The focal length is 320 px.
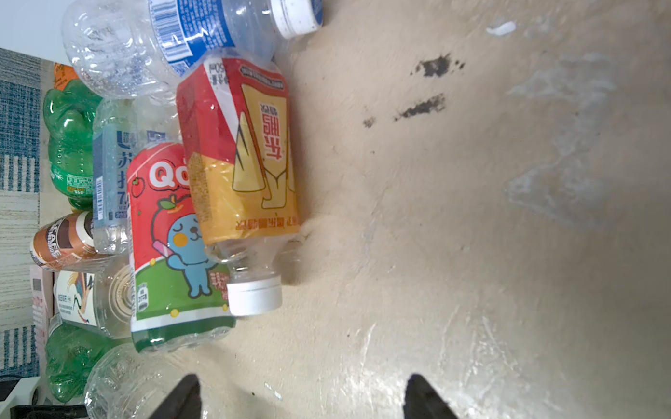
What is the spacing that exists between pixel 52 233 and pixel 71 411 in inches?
6.68

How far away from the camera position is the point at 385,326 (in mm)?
169

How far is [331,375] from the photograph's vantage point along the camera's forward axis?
0.611 feet

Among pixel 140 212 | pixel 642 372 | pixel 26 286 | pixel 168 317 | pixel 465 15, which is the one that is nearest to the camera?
pixel 642 372

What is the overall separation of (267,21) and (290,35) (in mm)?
15

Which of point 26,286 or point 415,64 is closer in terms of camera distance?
point 415,64

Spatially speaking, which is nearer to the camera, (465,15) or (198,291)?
(465,15)

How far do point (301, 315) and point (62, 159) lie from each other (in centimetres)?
28.5

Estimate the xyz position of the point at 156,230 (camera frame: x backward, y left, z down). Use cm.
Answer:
(-18.8, 10.9, 1.2)

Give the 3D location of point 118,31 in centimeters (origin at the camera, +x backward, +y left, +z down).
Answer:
(-18.0, 12.8, -9.9)

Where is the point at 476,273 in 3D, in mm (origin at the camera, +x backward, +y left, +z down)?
(-147, -59, 26)

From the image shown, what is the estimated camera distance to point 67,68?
304mm

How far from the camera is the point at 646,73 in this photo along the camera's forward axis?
0.120 metres

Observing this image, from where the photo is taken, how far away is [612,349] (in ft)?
0.403

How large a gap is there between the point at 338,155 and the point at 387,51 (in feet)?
0.183

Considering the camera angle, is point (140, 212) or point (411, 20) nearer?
point (411, 20)

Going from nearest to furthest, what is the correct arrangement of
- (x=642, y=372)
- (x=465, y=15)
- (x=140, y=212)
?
(x=642, y=372) < (x=465, y=15) < (x=140, y=212)

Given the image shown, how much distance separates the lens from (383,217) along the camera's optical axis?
0.171 meters

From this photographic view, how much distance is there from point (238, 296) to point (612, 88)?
17.6cm

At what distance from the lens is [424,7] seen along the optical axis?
6.38 inches

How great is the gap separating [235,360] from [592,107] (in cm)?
24.1

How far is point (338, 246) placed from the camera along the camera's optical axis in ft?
0.609

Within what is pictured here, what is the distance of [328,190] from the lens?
19.1 centimetres
